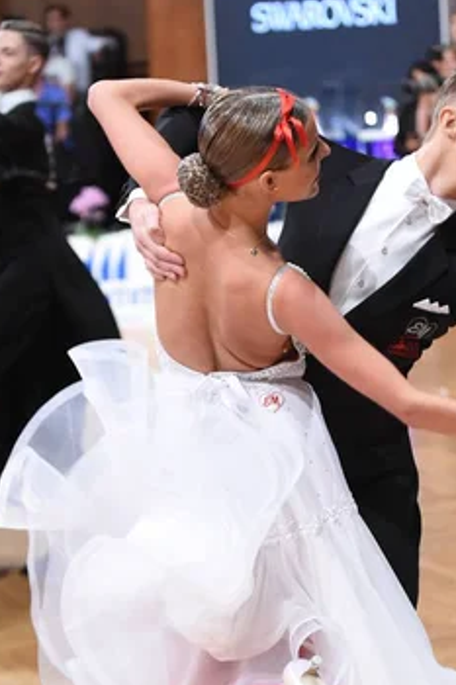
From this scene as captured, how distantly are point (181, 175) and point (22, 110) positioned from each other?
2.79 metres

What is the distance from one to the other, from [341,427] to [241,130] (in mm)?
665

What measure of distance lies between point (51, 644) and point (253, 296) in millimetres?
774

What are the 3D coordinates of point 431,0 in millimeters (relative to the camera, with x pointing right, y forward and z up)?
(1510, 12961, 2529)

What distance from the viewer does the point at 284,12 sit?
43.3 ft

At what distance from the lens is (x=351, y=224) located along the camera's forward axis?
314 cm

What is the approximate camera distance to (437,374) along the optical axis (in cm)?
883

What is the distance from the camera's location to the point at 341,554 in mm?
2959

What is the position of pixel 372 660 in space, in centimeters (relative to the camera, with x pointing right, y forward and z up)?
(24, 290, -54)

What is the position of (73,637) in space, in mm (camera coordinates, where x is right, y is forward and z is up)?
(-271, 3039, -517)

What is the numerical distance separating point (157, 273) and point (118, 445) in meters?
0.32

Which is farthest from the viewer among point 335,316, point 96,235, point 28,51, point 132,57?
point 132,57

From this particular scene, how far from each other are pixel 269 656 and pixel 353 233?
771mm

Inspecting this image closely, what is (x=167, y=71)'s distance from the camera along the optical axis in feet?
46.4

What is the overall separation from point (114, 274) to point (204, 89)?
8341 mm

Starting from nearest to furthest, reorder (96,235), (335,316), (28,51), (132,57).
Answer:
(335,316)
(28,51)
(96,235)
(132,57)

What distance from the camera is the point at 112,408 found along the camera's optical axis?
3127mm

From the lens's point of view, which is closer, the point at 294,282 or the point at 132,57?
the point at 294,282

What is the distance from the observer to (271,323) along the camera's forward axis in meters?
2.91

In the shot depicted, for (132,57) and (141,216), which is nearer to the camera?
(141,216)

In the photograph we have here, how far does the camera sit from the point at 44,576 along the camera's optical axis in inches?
126

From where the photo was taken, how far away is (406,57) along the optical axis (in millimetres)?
12932

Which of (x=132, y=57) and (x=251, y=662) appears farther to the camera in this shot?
(x=132, y=57)
